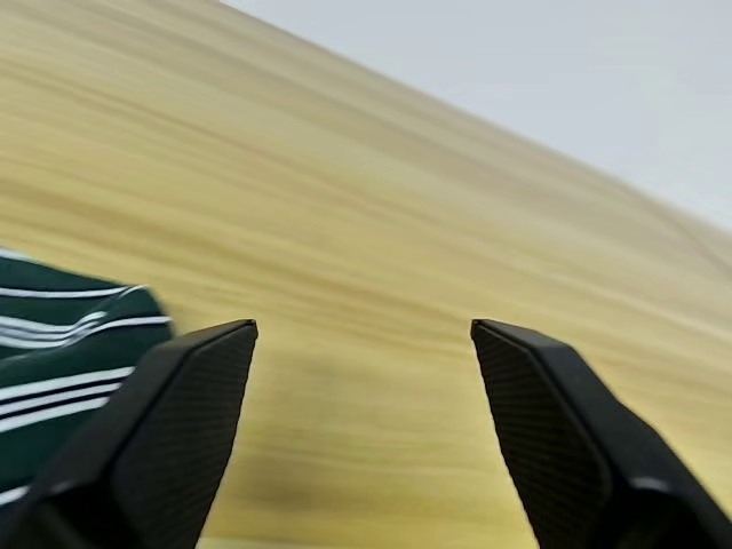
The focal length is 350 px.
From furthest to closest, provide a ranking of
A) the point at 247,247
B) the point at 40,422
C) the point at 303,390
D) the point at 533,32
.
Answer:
1. the point at 533,32
2. the point at 247,247
3. the point at 303,390
4. the point at 40,422

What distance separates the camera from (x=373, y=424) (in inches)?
5.79

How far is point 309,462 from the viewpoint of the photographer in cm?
12.8

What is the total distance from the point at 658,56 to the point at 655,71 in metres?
0.018

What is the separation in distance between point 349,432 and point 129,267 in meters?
0.123

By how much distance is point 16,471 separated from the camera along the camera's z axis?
0.097 meters

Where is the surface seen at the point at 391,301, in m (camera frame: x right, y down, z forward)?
(0.015, 0.004, 0.205)

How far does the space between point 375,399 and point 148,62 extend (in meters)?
0.332

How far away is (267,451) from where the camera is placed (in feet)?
0.411

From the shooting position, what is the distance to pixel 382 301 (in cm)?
20.2

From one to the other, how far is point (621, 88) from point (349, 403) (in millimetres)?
591

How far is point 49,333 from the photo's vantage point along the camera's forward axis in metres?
0.124

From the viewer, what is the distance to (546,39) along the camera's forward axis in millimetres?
448

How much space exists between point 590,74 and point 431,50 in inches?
8.59

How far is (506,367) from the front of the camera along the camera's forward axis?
3.15 inches

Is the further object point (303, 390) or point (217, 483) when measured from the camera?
point (303, 390)

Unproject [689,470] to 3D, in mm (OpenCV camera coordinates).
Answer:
(45, 25, 48)

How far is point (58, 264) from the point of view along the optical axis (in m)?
0.146

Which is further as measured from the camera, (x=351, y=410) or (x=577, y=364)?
(x=351, y=410)

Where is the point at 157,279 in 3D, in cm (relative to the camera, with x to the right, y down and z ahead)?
(-9.6, -0.7, 15.9)

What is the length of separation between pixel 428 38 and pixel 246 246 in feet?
1.443

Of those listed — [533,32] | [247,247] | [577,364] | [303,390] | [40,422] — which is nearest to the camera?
[577,364]
